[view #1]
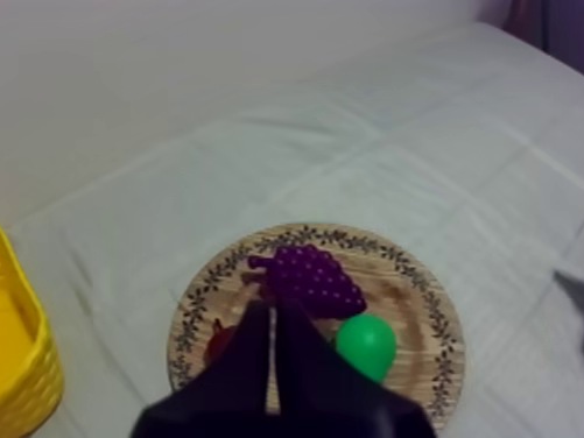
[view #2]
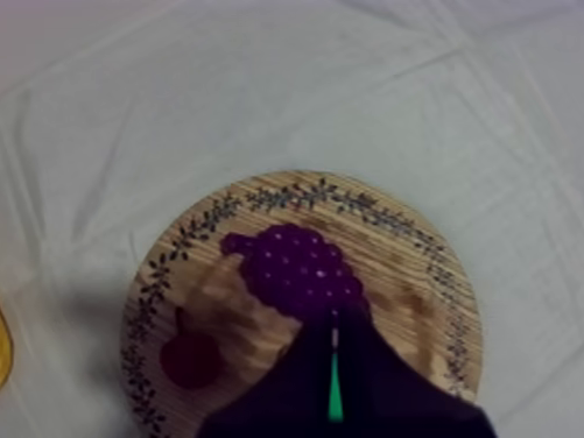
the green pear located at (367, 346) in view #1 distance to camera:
42.2 cm
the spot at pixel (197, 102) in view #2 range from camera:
43.5 cm
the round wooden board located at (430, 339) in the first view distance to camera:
48.3 cm
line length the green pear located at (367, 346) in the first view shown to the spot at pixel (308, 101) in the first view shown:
49.9 cm
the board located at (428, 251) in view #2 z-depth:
40.0 cm
